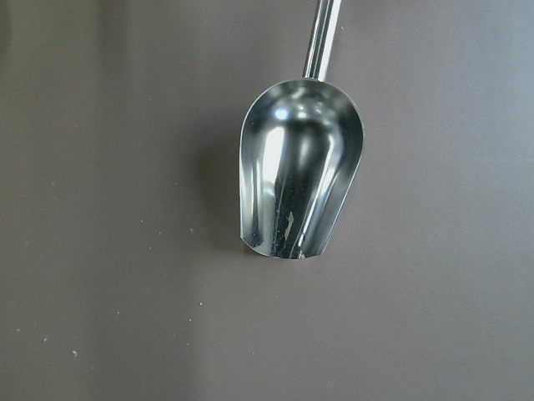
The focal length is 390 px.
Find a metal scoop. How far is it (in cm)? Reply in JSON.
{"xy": [301, 131], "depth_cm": 31.5}
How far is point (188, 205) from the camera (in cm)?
33.3
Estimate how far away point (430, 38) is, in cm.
34.7
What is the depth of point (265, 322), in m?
0.33
